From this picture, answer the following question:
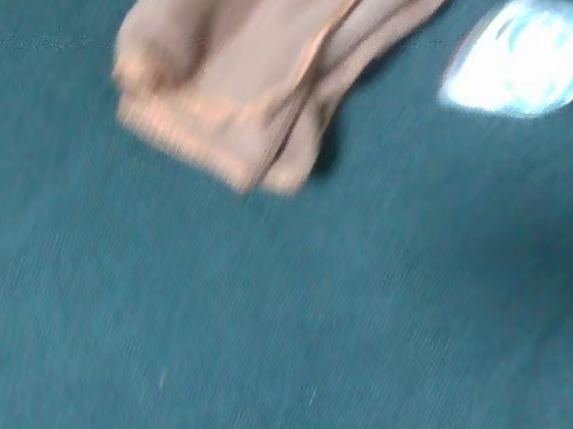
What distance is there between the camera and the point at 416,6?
32.8cm

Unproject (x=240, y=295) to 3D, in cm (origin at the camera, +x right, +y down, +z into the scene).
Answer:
(-2.0, 3.6, 36.8)

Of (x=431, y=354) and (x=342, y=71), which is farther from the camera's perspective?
(x=431, y=354)

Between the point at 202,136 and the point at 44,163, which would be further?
the point at 44,163

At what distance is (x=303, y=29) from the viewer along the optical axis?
1.027ft

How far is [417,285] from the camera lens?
36.4cm

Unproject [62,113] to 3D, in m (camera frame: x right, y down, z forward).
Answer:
(-0.097, -0.044, 0.361)

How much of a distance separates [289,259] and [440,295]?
0.067 metres

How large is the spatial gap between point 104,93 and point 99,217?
54 mm

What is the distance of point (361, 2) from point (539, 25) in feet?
0.210

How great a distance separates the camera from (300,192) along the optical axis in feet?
1.184

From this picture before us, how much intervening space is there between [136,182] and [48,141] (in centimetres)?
4.2

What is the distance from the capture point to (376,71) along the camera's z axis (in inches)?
13.88

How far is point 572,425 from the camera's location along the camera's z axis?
36.8 centimetres

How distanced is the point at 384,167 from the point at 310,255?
50 mm

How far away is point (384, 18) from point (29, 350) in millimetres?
213

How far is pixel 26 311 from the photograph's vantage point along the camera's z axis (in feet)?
1.228

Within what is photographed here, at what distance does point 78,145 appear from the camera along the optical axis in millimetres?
363

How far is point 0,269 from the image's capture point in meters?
0.372

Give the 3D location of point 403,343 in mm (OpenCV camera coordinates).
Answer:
(52, 57, 368)
